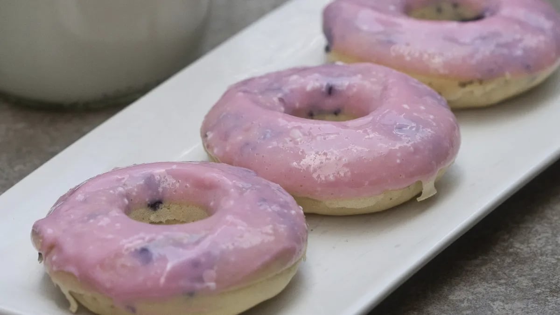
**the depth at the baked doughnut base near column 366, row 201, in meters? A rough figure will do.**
0.37 m.

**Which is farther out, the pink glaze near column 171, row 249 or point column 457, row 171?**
Point column 457, row 171.

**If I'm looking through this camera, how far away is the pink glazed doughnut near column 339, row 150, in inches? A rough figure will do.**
14 in.

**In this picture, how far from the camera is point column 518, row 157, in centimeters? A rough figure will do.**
39 cm.

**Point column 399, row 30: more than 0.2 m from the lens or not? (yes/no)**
Yes.

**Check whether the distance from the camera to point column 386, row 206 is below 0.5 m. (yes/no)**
Yes.

